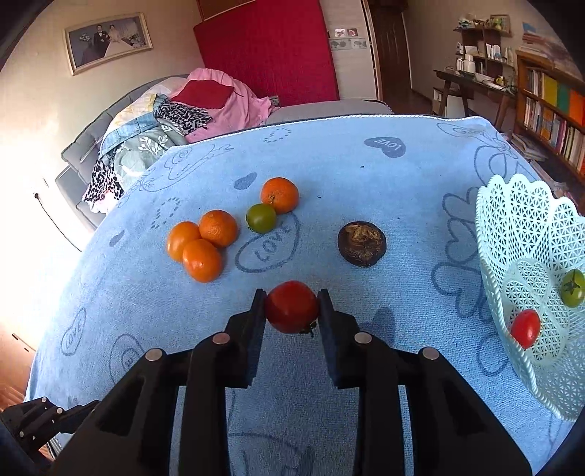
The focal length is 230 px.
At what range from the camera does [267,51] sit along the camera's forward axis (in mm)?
2144

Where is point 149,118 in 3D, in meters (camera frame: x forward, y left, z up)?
(0.916, 0.761, 0.663)

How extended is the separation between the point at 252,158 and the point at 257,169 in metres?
0.04

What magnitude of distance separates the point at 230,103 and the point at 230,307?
1.71 metres

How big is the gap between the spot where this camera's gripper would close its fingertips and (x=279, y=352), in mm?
47

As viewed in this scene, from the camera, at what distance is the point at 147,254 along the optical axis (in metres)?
0.24

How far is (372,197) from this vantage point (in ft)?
0.75

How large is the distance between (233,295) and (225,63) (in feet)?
11.29

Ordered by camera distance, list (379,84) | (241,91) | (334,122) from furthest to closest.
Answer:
(379,84), (241,91), (334,122)

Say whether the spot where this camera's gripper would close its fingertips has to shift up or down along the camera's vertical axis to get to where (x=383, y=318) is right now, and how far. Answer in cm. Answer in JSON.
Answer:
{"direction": "down", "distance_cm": 1.9}

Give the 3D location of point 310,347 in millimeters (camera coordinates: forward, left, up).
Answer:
(144, -14, -74)

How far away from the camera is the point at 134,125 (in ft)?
2.82

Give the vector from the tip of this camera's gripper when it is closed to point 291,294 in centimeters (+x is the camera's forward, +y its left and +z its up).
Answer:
(-1.6, 0.0, 0.9)

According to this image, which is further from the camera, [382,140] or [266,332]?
[382,140]

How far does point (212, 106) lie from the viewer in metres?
1.38

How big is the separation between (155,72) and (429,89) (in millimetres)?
4197

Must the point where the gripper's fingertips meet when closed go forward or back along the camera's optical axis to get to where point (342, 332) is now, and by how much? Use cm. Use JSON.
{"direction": "back", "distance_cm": 4.5}

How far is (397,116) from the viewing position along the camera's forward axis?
383 mm

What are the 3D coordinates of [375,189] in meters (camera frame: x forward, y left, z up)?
(0.235, -0.096, 0.056)

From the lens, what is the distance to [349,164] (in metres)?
0.28

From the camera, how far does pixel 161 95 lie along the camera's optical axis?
1.22 metres

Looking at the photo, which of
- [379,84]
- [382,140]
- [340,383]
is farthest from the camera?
[379,84]

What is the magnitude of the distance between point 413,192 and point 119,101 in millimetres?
2183

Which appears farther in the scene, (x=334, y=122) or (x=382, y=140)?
(x=334, y=122)

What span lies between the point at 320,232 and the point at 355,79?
10.773 ft

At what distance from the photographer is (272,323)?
0.377ft
